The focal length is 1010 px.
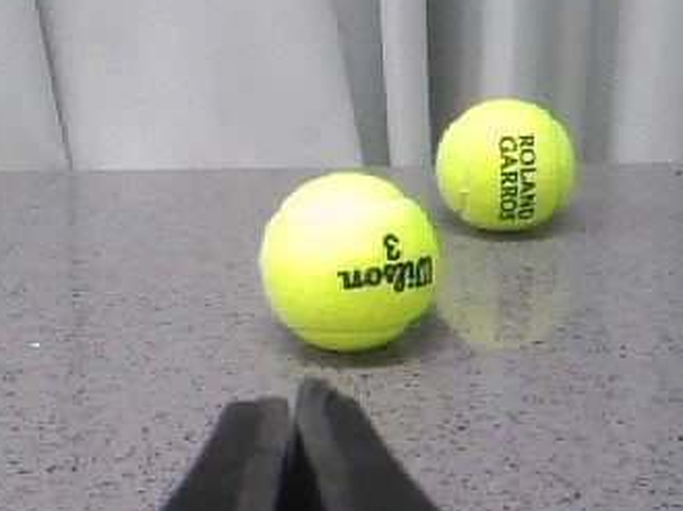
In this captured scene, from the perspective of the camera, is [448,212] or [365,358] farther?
[448,212]

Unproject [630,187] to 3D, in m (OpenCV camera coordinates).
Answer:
(0.167, -0.040, 0.598)

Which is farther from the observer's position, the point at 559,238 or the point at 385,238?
the point at 559,238

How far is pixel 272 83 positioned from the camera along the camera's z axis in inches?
25.37

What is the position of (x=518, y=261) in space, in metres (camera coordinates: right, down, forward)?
(0.084, 0.003, 0.487)

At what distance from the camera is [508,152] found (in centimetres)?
49.0

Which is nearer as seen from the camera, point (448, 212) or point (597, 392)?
point (597, 392)

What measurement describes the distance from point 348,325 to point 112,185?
1.043 feet

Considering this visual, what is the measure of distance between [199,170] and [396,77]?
0.471 ft

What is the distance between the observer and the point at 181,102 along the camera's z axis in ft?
2.147

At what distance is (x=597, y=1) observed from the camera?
0.639 m

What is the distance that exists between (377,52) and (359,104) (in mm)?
35

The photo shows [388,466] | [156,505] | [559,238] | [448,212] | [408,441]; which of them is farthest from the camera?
[448,212]

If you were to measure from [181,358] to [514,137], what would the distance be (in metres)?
0.201

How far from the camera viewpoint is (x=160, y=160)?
2.197 ft

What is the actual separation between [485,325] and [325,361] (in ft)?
0.233

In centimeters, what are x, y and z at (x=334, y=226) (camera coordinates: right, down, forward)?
(-0.3, -1.0, 36.1)

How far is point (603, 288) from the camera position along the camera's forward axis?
0.451 m

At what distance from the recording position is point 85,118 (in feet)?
2.186

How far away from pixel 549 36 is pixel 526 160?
184mm

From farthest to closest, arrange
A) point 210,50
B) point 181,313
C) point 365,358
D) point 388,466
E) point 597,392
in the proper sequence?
point 210,50, point 181,313, point 365,358, point 597,392, point 388,466

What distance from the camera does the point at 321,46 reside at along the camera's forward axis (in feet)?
2.092

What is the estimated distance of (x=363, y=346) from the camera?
0.381 m
